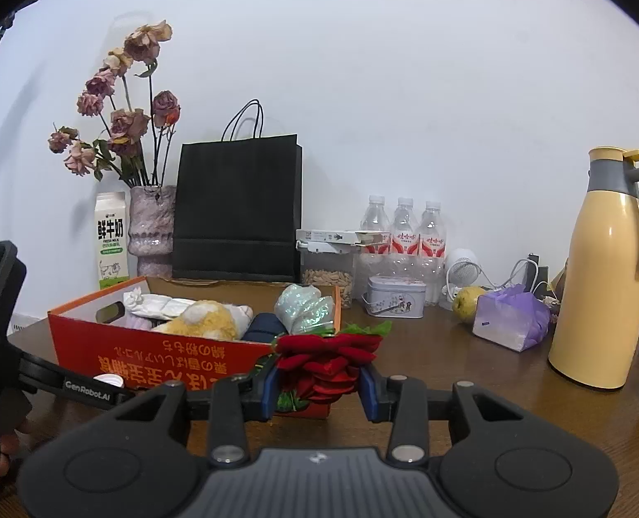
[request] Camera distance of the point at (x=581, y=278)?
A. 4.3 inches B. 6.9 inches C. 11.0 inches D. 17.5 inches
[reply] C. 11.0 inches
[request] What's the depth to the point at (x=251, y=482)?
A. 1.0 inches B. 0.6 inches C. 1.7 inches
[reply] C. 1.7 inches
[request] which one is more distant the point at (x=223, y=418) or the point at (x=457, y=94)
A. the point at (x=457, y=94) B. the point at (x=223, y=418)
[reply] A. the point at (x=457, y=94)
